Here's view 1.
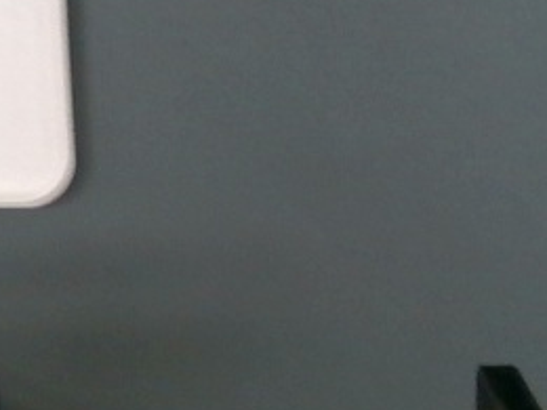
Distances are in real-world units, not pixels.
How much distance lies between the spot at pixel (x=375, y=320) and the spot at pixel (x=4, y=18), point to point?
Approximately 12.9 in

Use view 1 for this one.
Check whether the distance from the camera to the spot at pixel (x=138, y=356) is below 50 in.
Yes

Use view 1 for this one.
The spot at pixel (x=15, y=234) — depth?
Approximately 22.7 in

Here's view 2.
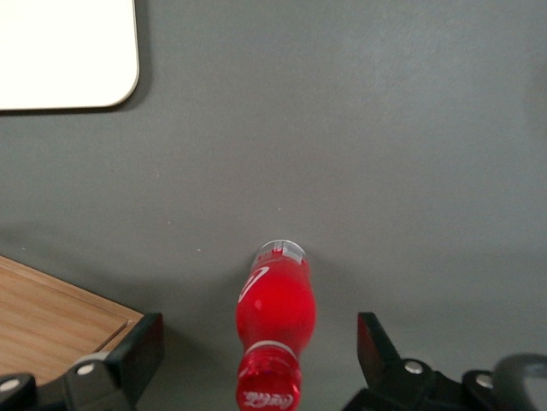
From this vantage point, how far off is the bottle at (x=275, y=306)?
Approximately 7.3 in

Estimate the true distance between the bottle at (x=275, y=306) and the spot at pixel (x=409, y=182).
Approximately 7.5 in

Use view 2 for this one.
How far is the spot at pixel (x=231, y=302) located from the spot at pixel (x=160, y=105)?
Approximately 7.8 in

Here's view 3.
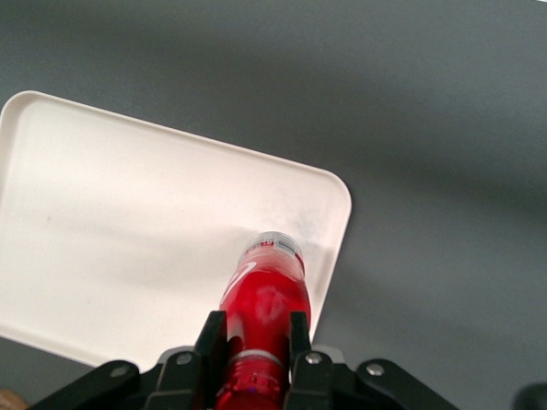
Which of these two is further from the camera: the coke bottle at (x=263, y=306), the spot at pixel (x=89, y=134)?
The spot at pixel (x=89, y=134)

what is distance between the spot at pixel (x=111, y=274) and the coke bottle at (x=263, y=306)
Approximately 10.7 in

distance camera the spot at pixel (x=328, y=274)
Approximately 14.1 in

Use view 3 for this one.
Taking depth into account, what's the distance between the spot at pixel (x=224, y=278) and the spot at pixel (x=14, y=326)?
Approximately 9.5 in

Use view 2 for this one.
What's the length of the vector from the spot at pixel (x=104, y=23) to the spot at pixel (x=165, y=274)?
Approximately 9.3 in

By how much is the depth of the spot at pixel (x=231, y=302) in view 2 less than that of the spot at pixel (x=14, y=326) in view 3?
2.5 in

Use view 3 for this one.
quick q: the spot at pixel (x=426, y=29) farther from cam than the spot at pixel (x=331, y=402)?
Yes

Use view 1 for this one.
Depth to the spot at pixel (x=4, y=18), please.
Approximately 21.2 in

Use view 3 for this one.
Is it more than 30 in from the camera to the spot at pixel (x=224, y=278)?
No

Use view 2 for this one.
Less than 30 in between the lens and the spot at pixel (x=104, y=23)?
Yes

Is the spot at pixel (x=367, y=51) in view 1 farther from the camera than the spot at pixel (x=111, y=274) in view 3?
Yes

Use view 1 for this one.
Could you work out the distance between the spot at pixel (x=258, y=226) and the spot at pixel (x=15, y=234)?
Approximately 6.7 in

